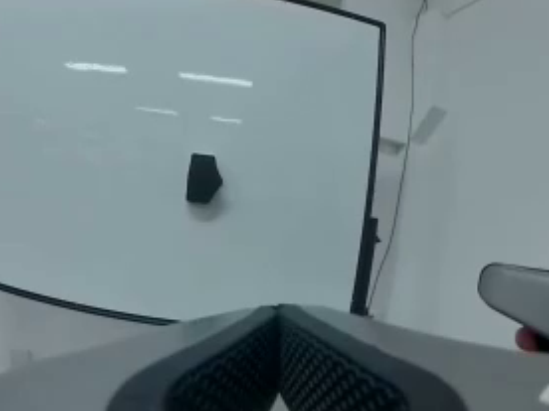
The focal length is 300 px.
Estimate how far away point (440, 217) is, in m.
1.209
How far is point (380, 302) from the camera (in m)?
1.267
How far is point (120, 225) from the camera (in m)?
0.644
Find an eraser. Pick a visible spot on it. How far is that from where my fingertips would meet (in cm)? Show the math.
Where the fingertips would meet: pixel (301, 301), depth ≈ 11.0 cm
Eraser: pixel (205, 181), depth ≈ 65.6 cm
Forward = object depth - fingertip depth = 65.6 - 11.0 = 54.6 cm
Right of the fingertips ≈ -17.6 cm
Down from the fingertips ≈ -1.4 cm
Straight-line distance = sqrt(forward^2 + right^2 + down^2) = sqrt(54.6^2 + (-17.6)^2 + (-1.4)^2) = 57.4 cm
